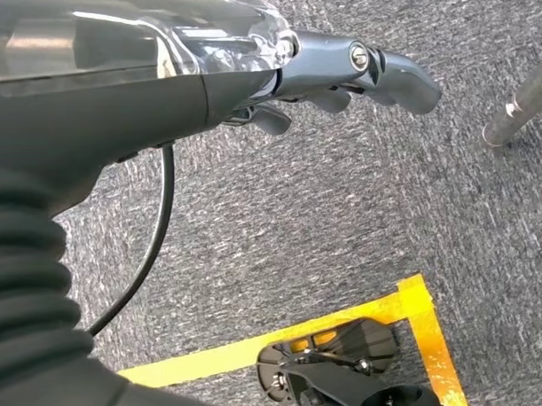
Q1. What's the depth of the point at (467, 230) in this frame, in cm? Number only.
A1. 41.8

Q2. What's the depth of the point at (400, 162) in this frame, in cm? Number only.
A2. 44.7

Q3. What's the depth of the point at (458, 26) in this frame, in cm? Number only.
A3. 45.2

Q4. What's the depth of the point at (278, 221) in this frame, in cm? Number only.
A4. 47.4

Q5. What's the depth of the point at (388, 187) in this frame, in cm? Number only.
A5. 44.7

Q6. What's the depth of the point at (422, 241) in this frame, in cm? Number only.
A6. 42.8

